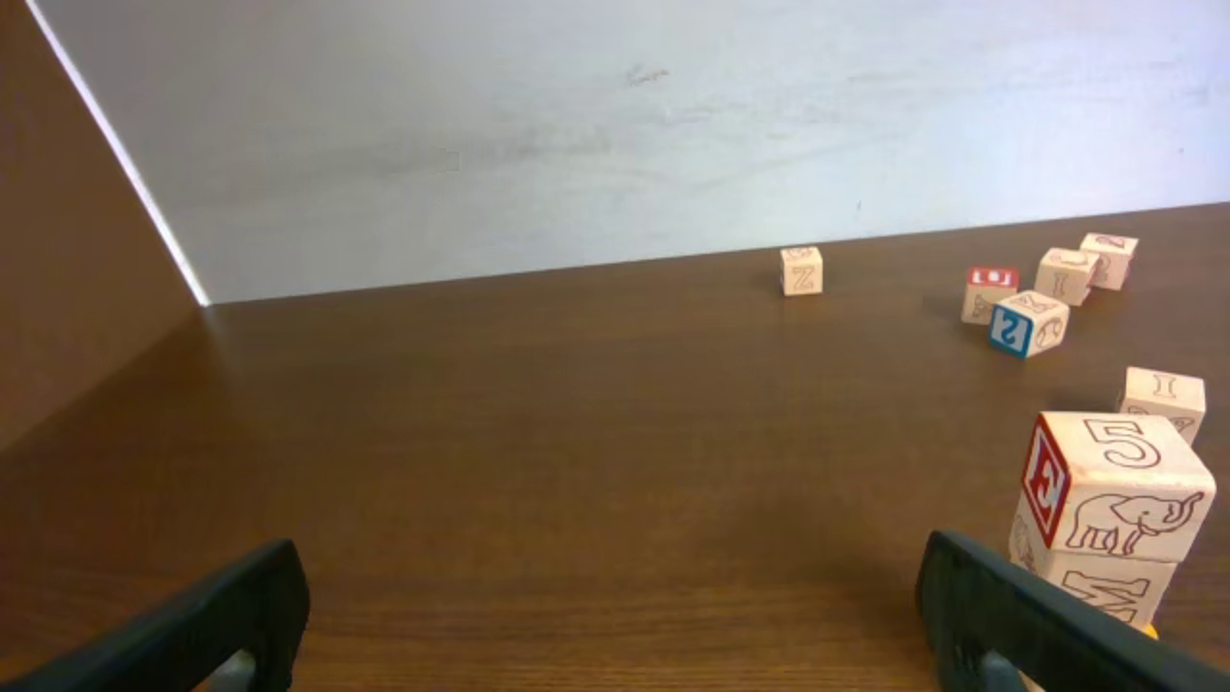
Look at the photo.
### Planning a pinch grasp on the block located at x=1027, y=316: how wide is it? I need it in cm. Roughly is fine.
4 cm

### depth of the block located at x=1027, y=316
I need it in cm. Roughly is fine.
39 cm

